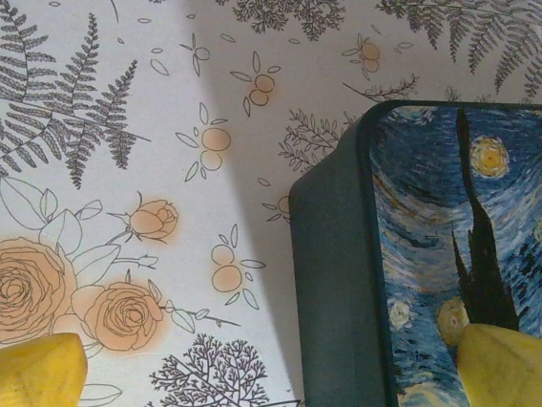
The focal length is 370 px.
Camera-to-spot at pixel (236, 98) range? Relative to the camera, the spot at pixel (236, 98) sits at a depth of 6.8 inches.
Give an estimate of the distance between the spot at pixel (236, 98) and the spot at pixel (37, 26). Measured in 3D, the distance from the spot at pixel (236, 98) to the spot at pixel (37, 26) is 3.5 inches.
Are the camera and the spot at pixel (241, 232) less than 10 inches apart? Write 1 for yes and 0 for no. 1
